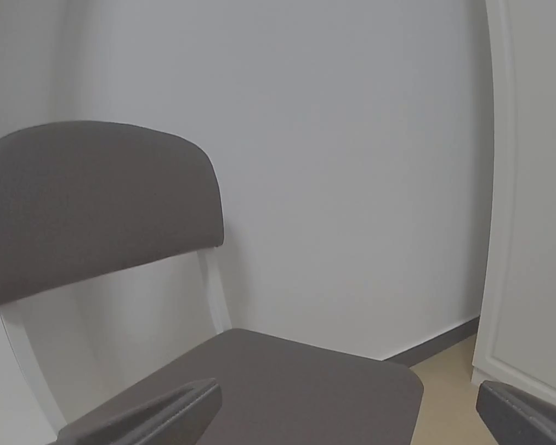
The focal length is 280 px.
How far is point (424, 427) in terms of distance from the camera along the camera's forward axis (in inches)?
24.18

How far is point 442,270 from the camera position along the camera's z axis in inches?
35.17

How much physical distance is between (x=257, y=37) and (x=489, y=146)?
0.93 meters

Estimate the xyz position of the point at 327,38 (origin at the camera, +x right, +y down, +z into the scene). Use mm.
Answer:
(109, -487, 668)

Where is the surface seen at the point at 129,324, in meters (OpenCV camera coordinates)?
(-0.351, 0.224, 0.610)

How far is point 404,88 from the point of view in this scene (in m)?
0.75

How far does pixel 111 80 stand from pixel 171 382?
593 millimetres

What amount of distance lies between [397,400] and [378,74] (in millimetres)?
794

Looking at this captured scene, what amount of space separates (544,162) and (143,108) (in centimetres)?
93.4

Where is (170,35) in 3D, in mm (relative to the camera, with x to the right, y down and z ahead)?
(-256, -413, 571)

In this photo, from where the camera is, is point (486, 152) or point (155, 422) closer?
point (155, 422)

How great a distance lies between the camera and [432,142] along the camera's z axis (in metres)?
0.81

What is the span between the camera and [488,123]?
0.88 metres

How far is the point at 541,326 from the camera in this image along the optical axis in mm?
497

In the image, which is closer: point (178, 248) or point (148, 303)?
point (178, 248)

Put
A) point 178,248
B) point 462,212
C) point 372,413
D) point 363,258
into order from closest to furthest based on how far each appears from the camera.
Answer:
point 372,413 < point 178,248 < point 363,258 < point 462,212

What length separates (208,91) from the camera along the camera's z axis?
614 mm

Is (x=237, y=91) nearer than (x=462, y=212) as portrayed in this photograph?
Yes

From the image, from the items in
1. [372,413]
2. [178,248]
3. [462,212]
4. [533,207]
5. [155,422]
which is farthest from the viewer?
[462,212]

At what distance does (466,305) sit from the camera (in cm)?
96.8

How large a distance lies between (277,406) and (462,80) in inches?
43.96

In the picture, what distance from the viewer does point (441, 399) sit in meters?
0.71

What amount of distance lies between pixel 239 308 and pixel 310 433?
1.485ft
